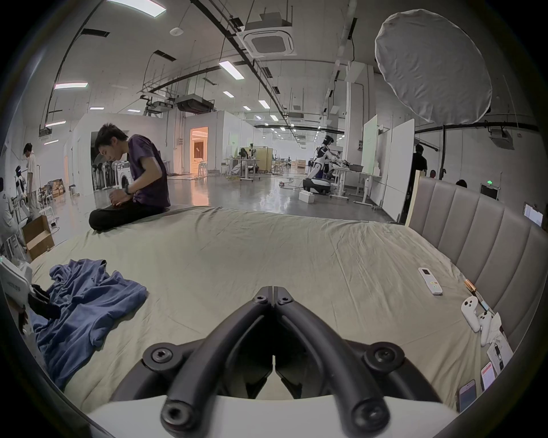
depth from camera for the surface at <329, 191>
About 387.2 cm.
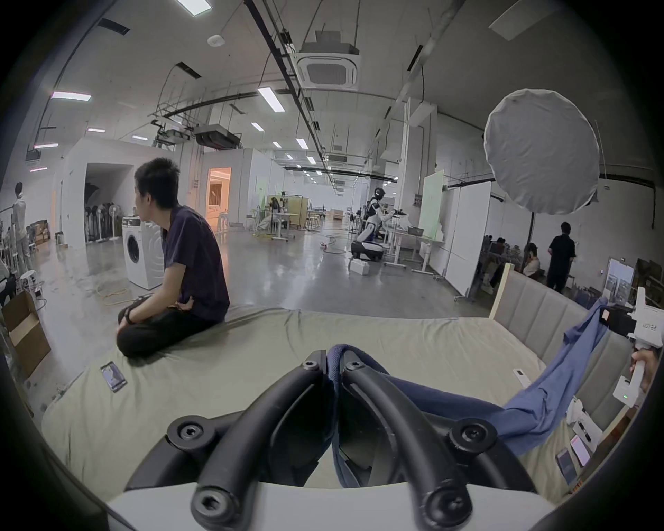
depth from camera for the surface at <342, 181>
About 685.9 cm.
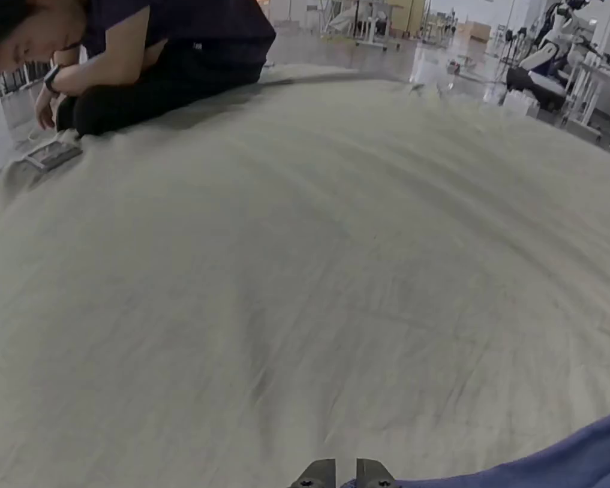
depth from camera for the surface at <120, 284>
About 25.1 cm.
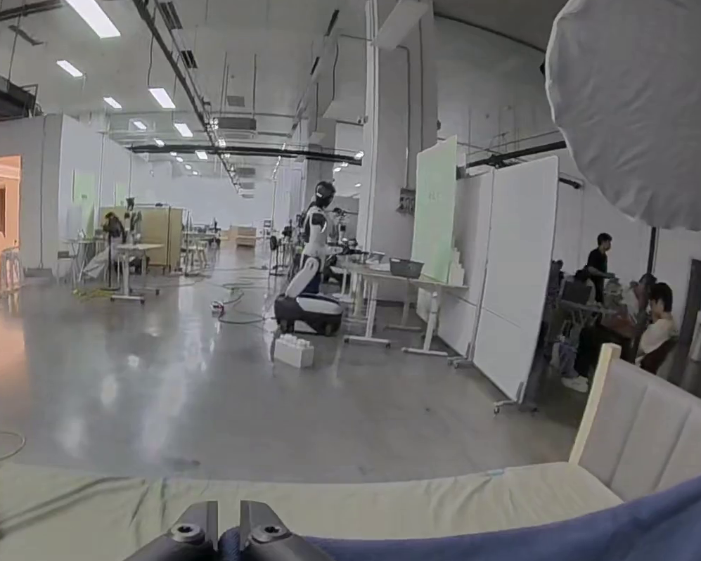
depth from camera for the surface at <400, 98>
About 583.1 cm.
